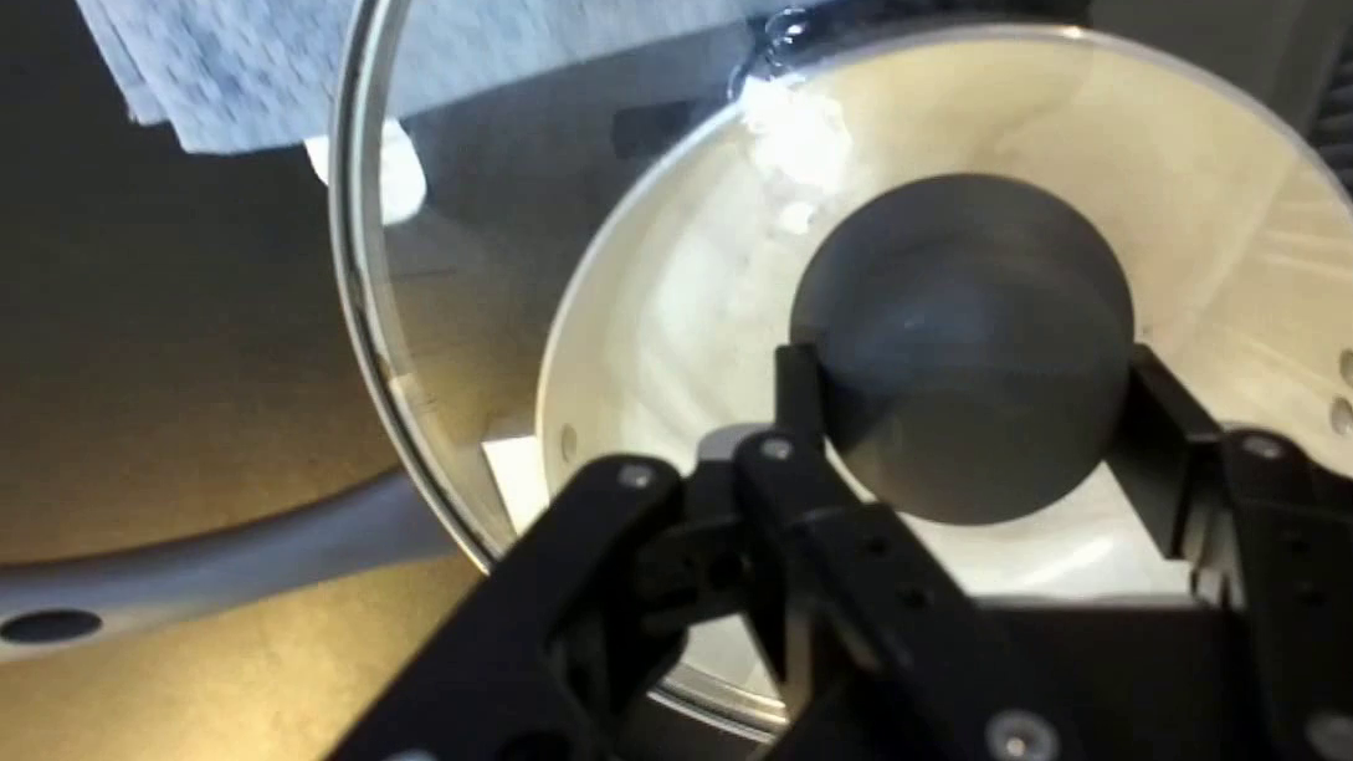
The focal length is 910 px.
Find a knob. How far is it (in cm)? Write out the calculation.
Location: (962, 325)
Endpoints: (907, 184), (1040, 508)
Size in the image = sqrt((1040 - 907)^2 + (508 - 184)^2) = 350 px
True size: about 6.2 cm
Depth = focal length * true size / size in the image = 910 * 6.2 / 350 = 16.1 cm
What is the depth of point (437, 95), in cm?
30.1
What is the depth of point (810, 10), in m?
0.290
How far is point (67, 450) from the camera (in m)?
0.361
